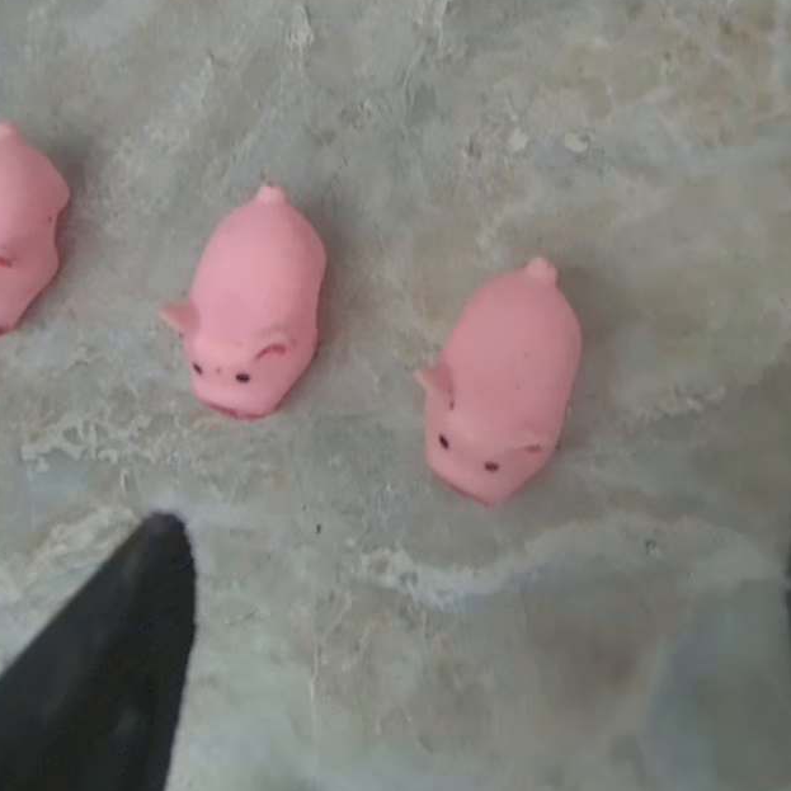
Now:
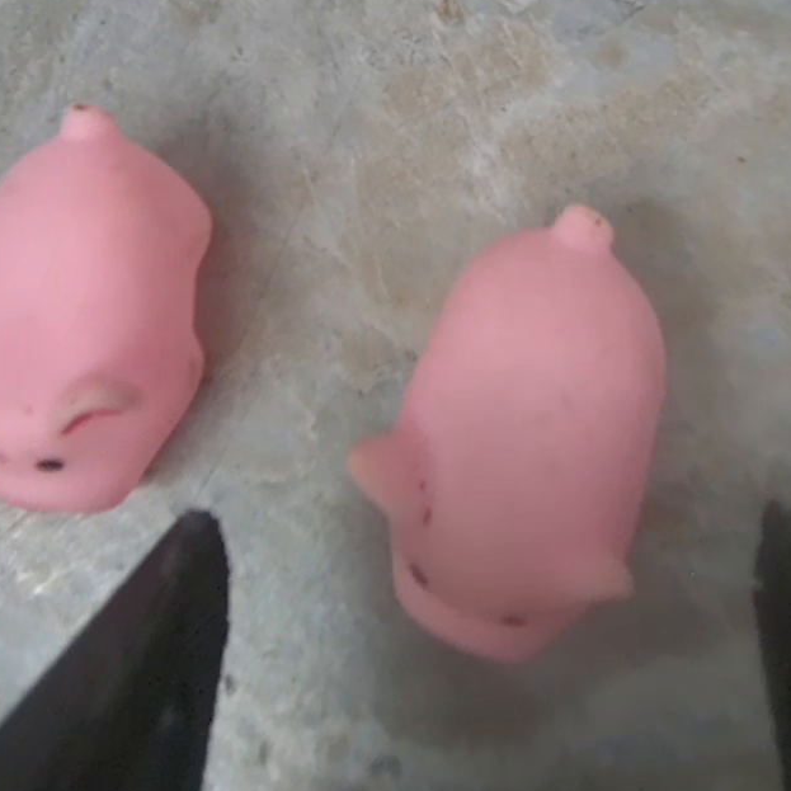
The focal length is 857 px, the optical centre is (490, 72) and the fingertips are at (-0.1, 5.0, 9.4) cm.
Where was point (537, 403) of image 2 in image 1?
[512, 354]
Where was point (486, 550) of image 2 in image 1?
[482, 427]
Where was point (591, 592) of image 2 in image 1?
[538, 458]
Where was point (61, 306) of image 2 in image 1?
[255, 290]
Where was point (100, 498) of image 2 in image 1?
[260, 408]
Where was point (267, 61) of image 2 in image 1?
[362, 170]
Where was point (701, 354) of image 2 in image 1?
[603, 355]
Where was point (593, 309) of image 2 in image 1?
[544, 311]
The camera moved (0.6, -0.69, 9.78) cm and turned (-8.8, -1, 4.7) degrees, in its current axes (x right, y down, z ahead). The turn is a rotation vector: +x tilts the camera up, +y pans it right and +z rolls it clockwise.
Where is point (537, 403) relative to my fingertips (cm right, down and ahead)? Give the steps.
In image 1: (512, 354)
Lens distortion: small
With the camera's turn undone = (512, 354) rotated by (8.8, 1, -4.7) degrees = (543, 211)
Disparity in y = 211 - 403 = -192 px
Pixels from centre = 211 - 72 = 139 px
Depth = (focal length * move down - pixels from centre * move ahead) / disparity = (857 * (-0.69) - 139 * 9.78) / (-192) = (-591.33 - 1359.42) / (-192) = -1950.75 / (-192) = 10.2 cm
Right of the camera ≈ 0.6 cm
Down from the camera ≈ 3.7 cm
From the fingertips = (right, down, depth) - fingertips = (0.6, 3.7, 10.2) - (-0.1, 5.0, 9.4) = (0.7, -1.3, 0.8) cm
Would the fingertips close on that exact spot? maybe
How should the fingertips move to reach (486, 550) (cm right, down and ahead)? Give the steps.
In image 1: (482, 427)
Lens distortion: small
With the camera's turn undone = (482, 427) rotated by (8.8, 1, -4.7) degrees = (519, 280)
Disparity in y = 280 - 550 = -270 px
Pixels from centre = 280 - 72 = 208 px
Depth = (focal length * move down - pixels from centre * move ahead) / disparity = (857 * (-0.69) - 208 * 9.78) / (-270) = (-591.33 - 2034.24) / (-270) = -2625.57 / (-270) = 9.7 cm
Right of the camera ≈ 0.0 cm
Down from the camera ≈ 5.1 cm
From the fingertips = (right, down, depth) - fingertips = (0.0, 5.1, 9.7) - (-0.1, 5.0, 9.4) = (0.1, 0.1, 0.3) cm
Would the fingertips close on that exact spot? yes
